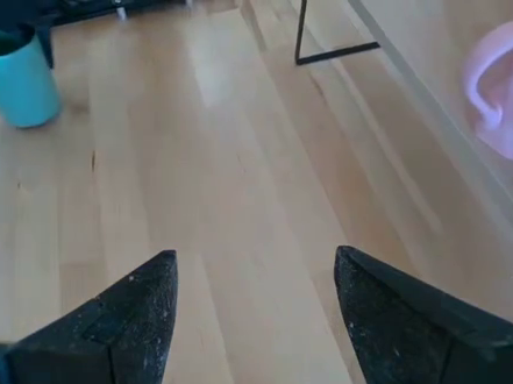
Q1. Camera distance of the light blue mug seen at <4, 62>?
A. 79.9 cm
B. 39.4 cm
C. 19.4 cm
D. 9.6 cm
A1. B

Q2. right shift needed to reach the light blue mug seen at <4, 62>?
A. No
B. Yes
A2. A

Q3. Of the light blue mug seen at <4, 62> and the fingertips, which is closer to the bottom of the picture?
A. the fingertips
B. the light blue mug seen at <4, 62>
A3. A

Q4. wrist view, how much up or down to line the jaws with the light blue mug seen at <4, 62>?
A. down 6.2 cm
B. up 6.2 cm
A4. B

